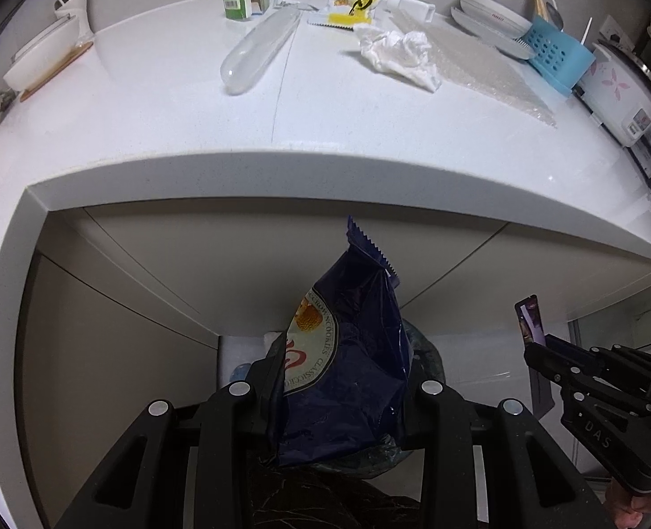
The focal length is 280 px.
In this image, is pixel (363, 322) over 0.041 metres away from the camera?
Answer: yes
Which lies at the greater depth: pixel (523, 213) or pixel (379, 159)?
Answer: pixel (523, 213)
How long would a straight line from pixel (379, 159) to pixel (360, 58) be?
Answer: 0.127 metres
If I'm looking through this camera, how far away is pixel (464, 86)?
Answer: 0.187 metres
which is deeper pixel (228, 411) or pixel (360, 58)
Answer: pixel (360, 58)
distance from camera to pixel (278, 47)?
Answer: 0.177 metres
How far do you reckon pixel (228, 411) is from pixel (523, 213)?
Answer: 0.214 metres
Determine the distance from pixel (363, 322) to pixel (464, 86).
Answer: 0.237 metres
